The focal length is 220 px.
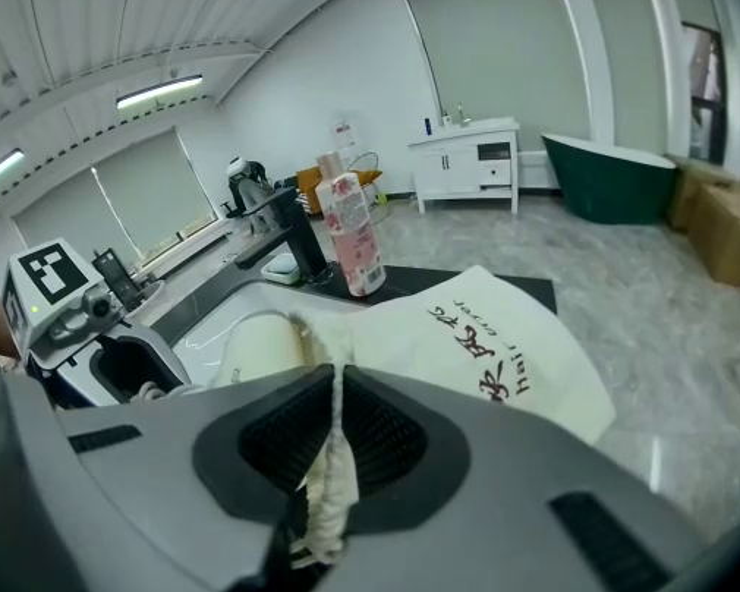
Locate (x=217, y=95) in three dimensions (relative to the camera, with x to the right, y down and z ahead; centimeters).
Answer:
(-285.7, -380.0, 257.4)

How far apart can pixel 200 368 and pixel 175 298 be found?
3.085m

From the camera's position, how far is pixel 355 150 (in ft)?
7.997

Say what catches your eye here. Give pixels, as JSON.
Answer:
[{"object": "cream printed cloth bag", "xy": [498, 350]}]

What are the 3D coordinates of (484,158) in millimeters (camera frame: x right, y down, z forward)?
(1033, -1140, 1621)

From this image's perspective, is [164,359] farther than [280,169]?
No

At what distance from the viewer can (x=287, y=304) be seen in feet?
1.378

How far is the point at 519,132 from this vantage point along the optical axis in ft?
5.533

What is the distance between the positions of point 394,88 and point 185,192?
162.11 inches

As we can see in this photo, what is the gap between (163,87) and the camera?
119.1 centimetres

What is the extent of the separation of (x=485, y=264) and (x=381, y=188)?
75.94 inches

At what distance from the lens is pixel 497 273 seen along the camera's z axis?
4.455 feet

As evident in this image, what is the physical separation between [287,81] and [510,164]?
3.114 metres

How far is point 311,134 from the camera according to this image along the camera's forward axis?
8.604ft

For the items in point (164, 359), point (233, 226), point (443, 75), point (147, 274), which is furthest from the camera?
point (233, 226)

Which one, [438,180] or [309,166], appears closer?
[438,180]

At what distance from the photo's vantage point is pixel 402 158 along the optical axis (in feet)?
7.774

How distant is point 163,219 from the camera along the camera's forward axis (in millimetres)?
2891
